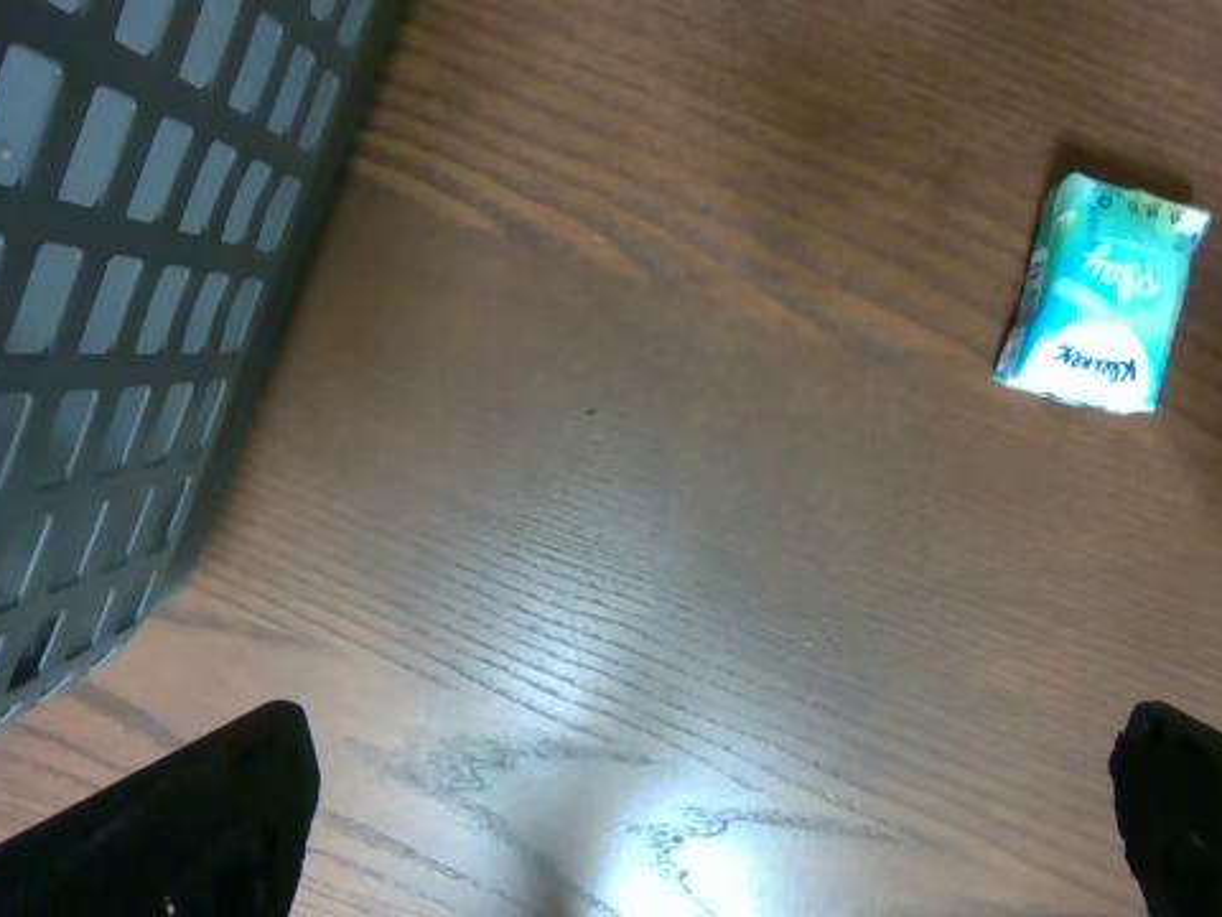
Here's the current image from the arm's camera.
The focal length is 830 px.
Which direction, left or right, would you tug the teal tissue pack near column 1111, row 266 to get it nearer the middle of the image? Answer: Left
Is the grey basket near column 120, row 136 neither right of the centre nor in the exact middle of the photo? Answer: Yes
